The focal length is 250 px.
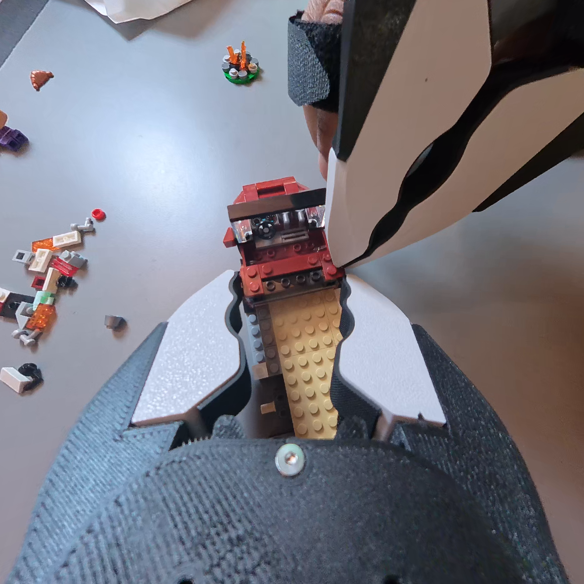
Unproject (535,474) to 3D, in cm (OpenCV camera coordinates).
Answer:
(13.5, 10.2, 13.6)

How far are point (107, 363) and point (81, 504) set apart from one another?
5.16 inches

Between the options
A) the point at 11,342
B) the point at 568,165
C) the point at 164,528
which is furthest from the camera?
the point at 568,165

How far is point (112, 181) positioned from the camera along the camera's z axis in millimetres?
191

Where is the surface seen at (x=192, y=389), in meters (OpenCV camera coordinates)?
(-0.028, 0.027, 0.068)

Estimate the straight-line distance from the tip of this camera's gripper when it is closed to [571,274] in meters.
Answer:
0.195

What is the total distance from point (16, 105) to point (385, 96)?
0.322 m

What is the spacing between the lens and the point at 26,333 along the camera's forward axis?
0.511 feet

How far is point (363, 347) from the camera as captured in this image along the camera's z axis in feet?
0.268

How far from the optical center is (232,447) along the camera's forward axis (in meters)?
0.052

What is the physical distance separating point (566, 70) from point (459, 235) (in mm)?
127

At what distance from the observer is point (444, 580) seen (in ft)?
0.120

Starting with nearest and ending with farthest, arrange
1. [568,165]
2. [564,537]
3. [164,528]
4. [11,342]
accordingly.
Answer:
1. [164,528]
2. [564,537]
3. [11,342]
4. [568,165]

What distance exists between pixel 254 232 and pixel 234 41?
0.233 meters

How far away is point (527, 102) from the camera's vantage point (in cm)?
6.8

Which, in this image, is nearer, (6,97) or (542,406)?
(542,406)

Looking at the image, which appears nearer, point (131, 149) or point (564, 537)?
point (564, 537)

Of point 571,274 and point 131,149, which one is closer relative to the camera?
point 571,274

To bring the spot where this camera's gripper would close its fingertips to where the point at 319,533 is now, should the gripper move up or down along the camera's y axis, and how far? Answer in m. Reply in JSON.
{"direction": "down", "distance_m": 0.049}

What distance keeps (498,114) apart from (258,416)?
16.5 cm

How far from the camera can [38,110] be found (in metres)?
0.211

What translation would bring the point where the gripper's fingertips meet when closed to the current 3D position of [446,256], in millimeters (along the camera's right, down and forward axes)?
(110, -16, 30)

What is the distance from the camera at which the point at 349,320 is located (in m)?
0.096

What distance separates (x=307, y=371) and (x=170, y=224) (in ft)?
0.470

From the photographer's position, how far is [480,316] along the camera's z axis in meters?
0.162

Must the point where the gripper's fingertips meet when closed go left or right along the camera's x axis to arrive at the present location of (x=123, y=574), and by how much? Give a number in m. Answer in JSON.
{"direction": "left", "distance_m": 0.025}

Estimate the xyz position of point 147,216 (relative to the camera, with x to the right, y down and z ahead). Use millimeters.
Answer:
(-108, -56, 183)
